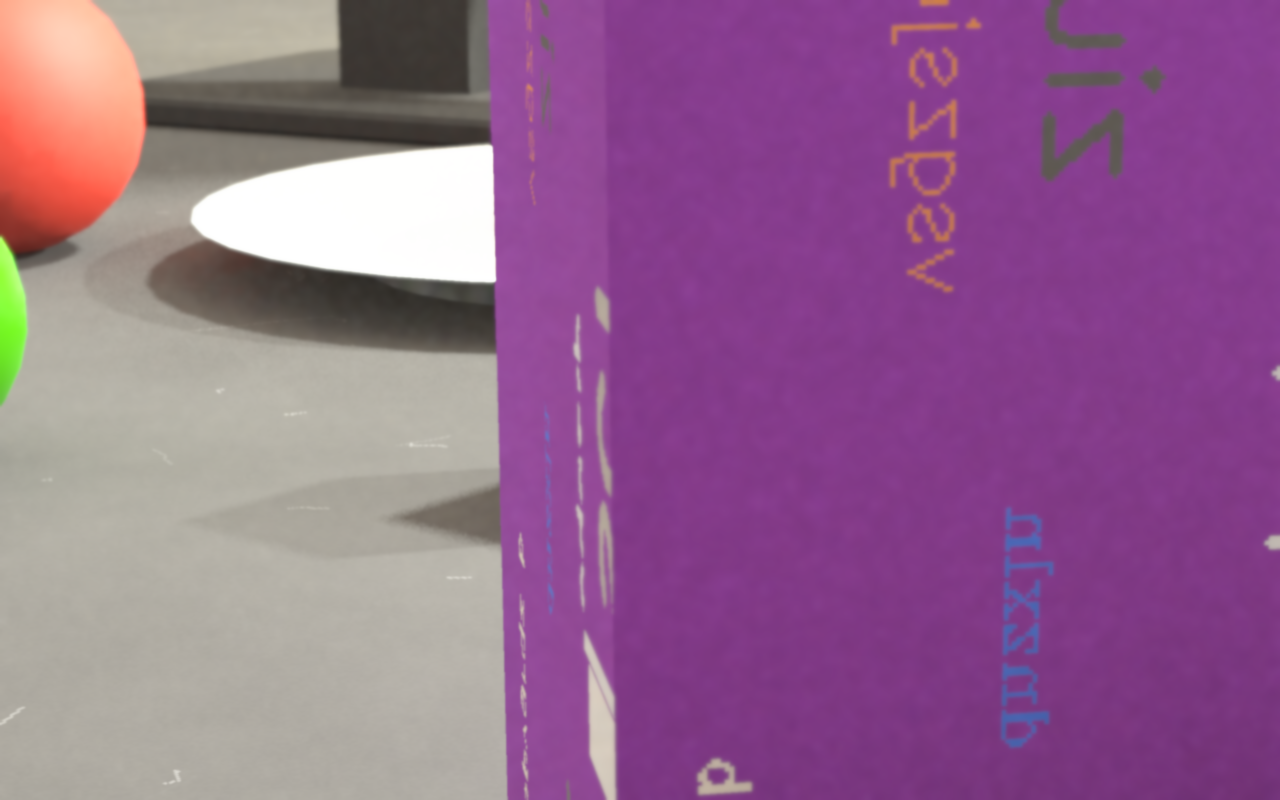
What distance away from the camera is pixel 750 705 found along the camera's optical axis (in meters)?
0.23

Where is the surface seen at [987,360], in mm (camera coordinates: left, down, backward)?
(-29, -3, -225)

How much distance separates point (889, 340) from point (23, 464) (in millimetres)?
298

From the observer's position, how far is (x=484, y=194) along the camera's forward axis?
73.6 centimetres

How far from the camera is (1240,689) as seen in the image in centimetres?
23.6

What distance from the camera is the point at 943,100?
21.9 cm

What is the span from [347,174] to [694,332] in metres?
0.52

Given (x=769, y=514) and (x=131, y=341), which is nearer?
(x=769, y=514)

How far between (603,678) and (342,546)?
0.684 feet

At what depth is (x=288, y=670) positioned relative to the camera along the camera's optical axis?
37.8cm

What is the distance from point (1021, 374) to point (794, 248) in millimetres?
23

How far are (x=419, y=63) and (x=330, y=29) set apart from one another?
330 mm

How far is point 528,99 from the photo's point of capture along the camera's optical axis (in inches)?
10.59

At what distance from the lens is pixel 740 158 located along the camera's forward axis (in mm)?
218

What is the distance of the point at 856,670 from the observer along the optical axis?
0.754 feet

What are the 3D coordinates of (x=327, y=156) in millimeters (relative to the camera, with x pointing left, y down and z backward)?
(100, -78, -859)

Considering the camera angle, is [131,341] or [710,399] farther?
[131,341]

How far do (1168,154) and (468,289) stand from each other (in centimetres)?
40.3

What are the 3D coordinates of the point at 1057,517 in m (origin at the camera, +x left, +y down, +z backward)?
(-0.036, 0.010, -0.230)

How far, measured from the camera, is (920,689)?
0.23 m
